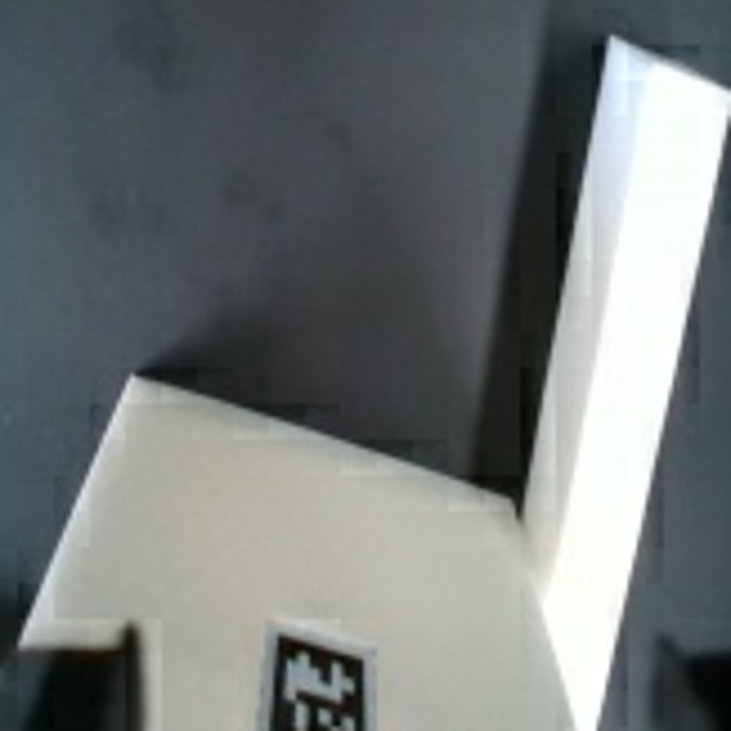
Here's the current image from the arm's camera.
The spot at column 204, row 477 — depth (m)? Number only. 0.189
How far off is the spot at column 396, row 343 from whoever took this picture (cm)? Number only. 21.4
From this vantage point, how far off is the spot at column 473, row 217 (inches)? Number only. 8.2
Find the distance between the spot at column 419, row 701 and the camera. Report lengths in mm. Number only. 157
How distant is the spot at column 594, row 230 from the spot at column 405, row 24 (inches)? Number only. 2.4
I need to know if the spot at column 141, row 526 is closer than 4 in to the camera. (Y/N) N
